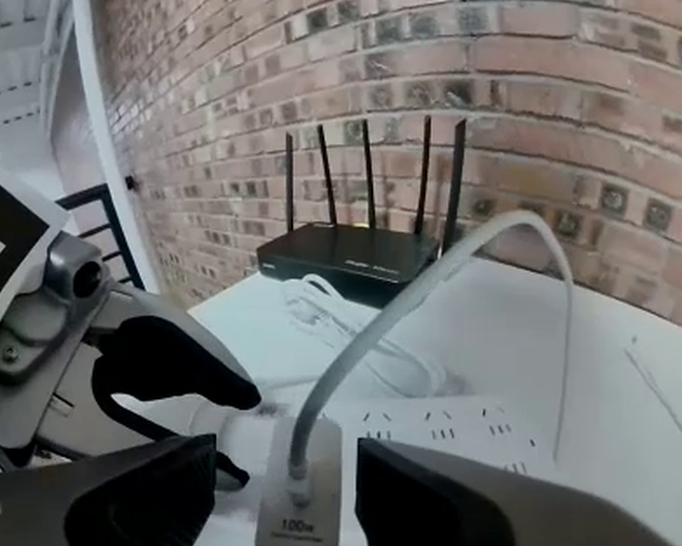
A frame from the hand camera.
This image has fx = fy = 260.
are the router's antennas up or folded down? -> The antennas are all pointing up.
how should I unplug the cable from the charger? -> Grip the connector and pull it straight out, don't yank the cord.
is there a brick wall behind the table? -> Yes, there's a brick wall.
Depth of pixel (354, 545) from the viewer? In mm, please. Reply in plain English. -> I'd say 104 mm.
